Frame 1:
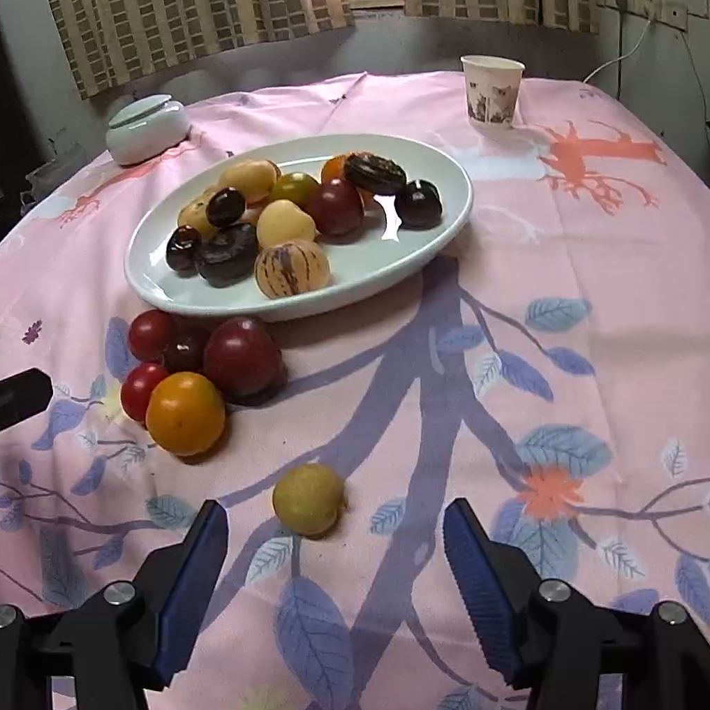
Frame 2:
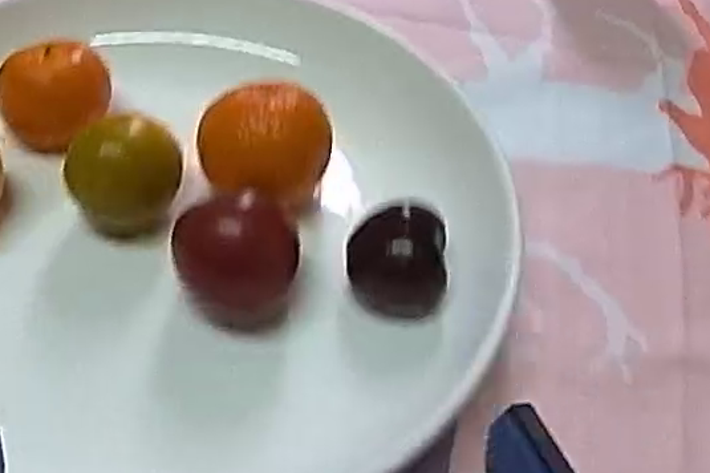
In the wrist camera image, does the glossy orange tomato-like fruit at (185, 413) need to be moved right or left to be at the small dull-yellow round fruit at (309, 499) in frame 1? right
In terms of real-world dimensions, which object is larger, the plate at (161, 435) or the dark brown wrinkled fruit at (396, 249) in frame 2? the plate
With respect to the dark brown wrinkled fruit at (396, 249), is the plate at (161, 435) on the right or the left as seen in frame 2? left
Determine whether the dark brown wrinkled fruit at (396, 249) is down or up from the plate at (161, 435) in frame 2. up
